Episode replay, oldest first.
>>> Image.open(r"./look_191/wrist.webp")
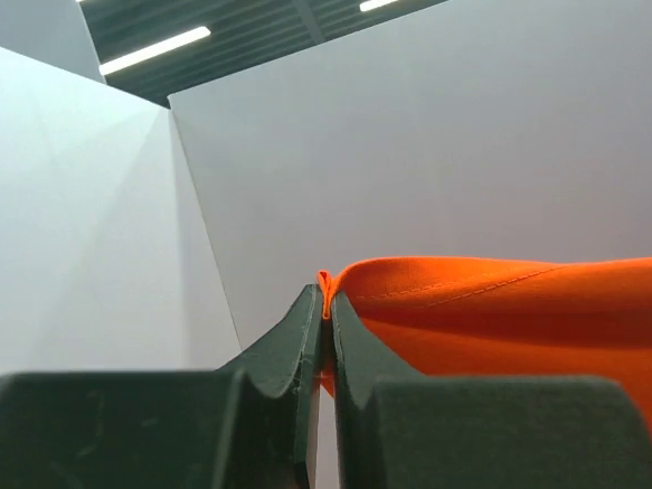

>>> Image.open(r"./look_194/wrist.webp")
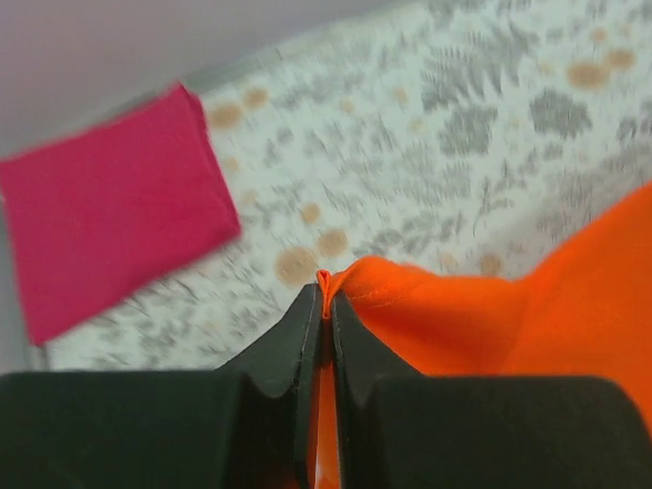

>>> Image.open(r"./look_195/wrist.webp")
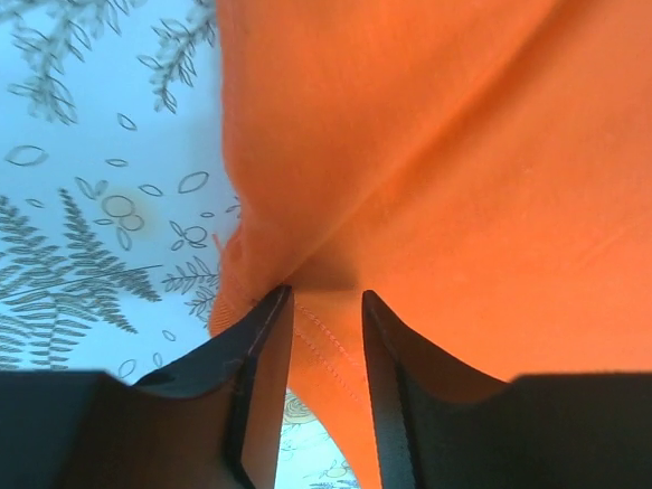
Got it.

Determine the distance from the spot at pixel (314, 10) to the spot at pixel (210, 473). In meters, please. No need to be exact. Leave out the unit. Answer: 0.10
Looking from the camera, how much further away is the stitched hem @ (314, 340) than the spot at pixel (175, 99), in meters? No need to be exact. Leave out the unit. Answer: 0.06
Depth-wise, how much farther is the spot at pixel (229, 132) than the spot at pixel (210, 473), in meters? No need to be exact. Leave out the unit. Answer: 0.06
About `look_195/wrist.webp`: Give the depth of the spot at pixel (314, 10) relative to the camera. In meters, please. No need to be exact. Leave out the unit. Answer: 0.10
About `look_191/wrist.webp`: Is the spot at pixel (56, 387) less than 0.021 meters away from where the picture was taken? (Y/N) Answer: N
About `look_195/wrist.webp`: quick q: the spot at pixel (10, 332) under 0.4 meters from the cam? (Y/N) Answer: Y
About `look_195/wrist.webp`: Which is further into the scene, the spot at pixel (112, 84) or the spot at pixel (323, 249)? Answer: spot at pixel (323, 249)
